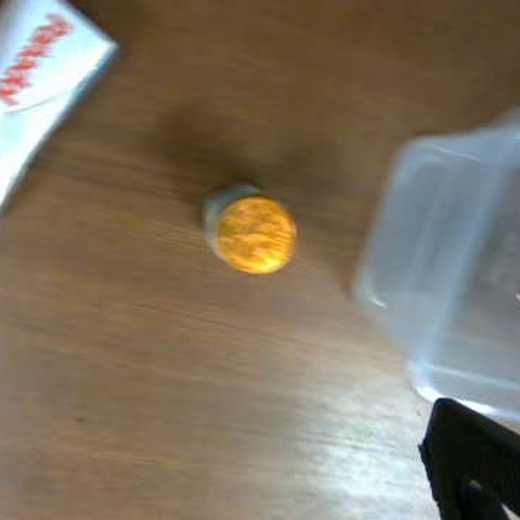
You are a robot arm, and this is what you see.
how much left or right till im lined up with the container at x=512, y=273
Roughly 20.5 cm right for the container at x=512, y=273.
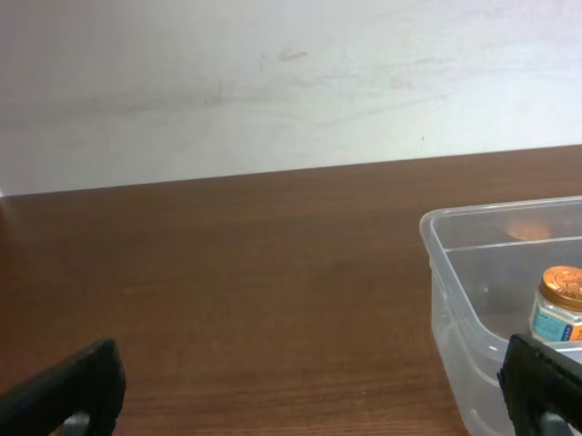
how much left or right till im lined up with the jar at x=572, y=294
Roughly 17.2 cm right for the jar at x=572, y=294.
